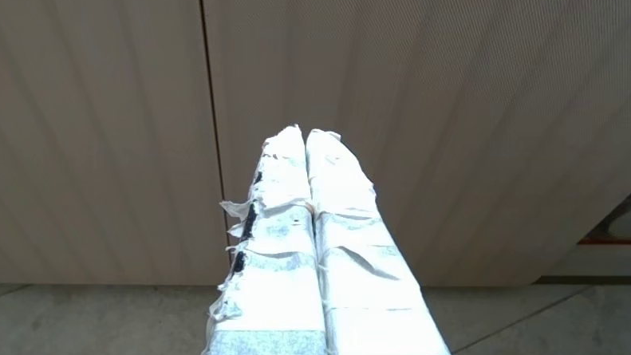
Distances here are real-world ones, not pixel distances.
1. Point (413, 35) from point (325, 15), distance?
approx. 6.4 cm
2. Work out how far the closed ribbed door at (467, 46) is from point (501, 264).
approx. 40.7 cm
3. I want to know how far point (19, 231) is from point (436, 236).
approx. 48.3 cm
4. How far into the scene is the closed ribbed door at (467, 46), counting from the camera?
approx. 37.5 cm
